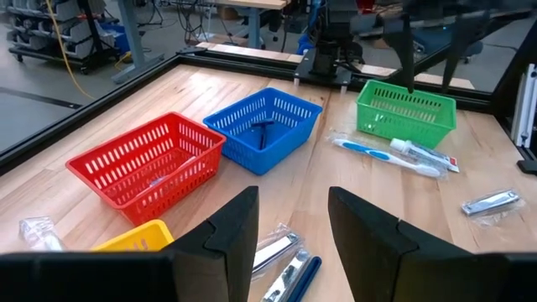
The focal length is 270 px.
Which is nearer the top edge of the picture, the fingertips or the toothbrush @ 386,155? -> the toothbrush @ 386,155
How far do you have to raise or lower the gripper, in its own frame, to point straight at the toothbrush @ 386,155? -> down: 3.4 inches
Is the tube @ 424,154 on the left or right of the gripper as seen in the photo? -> right
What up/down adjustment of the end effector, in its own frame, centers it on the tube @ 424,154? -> down: 3.4 inches
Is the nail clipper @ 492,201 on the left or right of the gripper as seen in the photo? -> right
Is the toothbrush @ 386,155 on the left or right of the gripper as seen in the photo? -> right
